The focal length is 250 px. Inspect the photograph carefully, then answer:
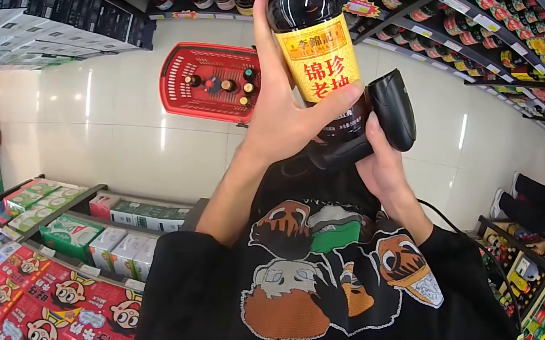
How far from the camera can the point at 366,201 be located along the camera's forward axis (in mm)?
423

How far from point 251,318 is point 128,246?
2.824 feet

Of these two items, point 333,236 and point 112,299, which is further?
point 112,299

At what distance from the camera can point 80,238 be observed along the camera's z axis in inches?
30.90

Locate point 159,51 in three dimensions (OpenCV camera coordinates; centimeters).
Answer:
(-67.6, -70.2, 123.9)

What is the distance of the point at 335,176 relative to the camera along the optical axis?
0.405 m

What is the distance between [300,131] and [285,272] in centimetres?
15.5

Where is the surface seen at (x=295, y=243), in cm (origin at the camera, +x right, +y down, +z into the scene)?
(2.9, 9.3, 30.3)

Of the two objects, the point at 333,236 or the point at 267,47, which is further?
the point at 333,236

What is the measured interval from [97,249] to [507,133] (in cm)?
263.8

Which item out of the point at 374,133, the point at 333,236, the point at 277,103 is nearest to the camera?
the point at 277,103

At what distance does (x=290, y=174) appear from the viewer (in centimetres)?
45.0

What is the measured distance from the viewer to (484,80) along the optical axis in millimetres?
1019

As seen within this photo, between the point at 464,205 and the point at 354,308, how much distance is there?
73.46 inches

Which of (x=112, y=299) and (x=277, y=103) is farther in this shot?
(x=112, y=299)

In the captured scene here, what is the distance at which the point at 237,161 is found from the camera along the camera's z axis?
27.7cm

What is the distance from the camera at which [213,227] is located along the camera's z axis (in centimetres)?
33.3

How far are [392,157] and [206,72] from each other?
1.114m

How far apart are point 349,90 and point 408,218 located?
21.6 centimetres

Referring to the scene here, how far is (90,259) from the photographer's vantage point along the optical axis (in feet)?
2.566

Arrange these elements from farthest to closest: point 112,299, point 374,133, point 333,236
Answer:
point 112,299 > point 333,236 > point 374,133

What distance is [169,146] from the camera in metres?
3.496

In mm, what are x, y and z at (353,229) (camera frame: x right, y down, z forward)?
(105, 78, 307)
